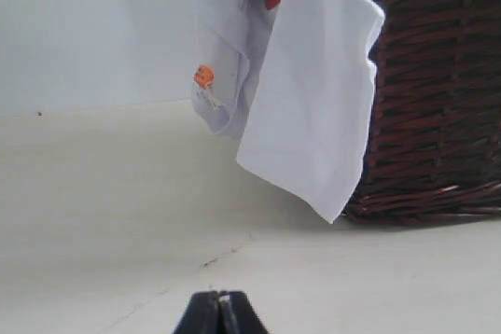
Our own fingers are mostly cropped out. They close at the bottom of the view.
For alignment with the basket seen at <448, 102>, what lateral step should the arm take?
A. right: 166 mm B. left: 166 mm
A
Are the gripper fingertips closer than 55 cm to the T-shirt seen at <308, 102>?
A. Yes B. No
A
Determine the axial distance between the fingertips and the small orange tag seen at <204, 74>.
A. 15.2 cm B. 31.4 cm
B
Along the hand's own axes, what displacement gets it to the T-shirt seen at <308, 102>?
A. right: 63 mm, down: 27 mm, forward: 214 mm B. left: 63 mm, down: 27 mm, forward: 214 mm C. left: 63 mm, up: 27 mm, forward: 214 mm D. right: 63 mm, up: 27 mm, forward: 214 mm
D
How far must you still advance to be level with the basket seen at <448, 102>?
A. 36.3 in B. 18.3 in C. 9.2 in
C
